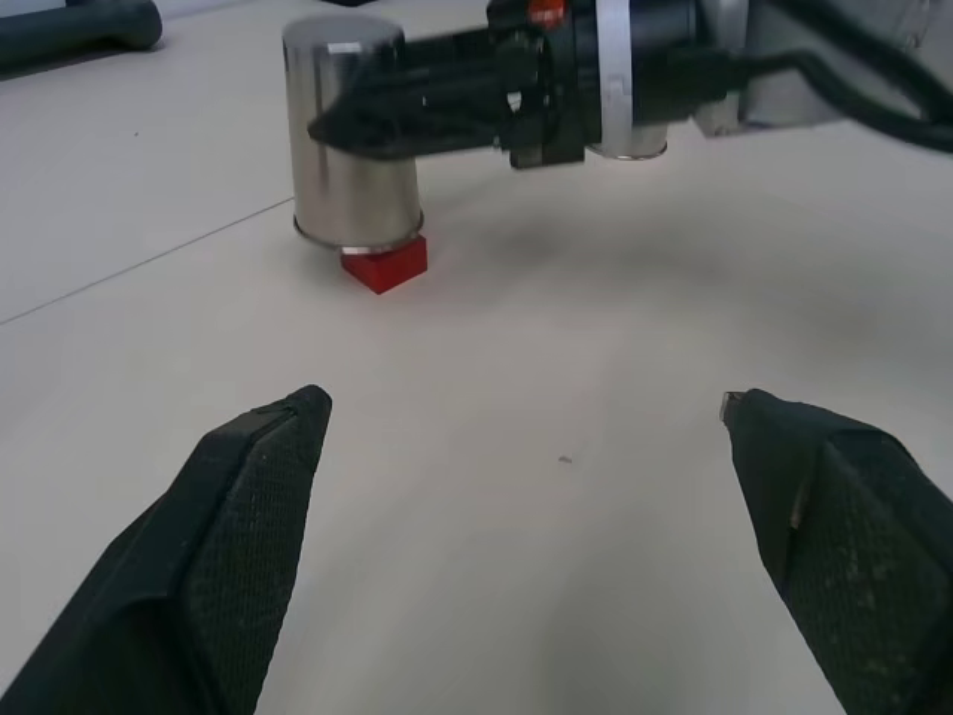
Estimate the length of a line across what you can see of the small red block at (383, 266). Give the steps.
Real span ≈ 3.9 cm
Edges: (349, 273), (426, 259)
Span in the image = √((426 - 349)² + (273 - 259)²) = 78 px
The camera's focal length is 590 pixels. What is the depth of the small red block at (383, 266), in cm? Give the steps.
Distance from the camera = focal length · real span / span in the image = 590 · 3.9 / 78 = 29.5 cm
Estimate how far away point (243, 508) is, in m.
0.069
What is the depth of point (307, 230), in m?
0.268
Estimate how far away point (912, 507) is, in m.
0.062
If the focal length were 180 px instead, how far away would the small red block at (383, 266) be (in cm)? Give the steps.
Distance from the camera = focal length · real span / span in the image = 180 · 3.9 / 78 = 9.0 cm
